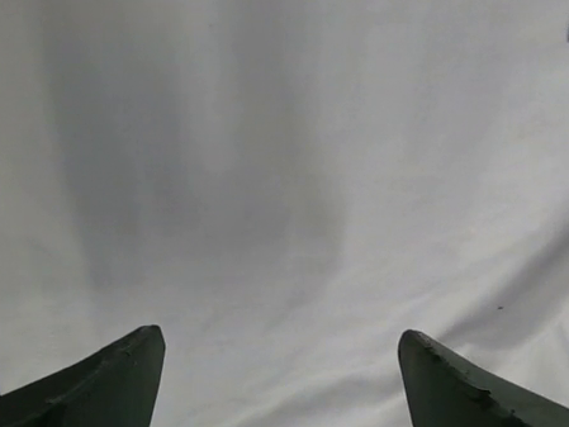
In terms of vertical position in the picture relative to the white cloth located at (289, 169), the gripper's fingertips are further down.
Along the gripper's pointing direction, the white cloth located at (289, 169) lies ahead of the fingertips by 5.4 centimeters.
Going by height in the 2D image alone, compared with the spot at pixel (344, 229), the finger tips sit lower.
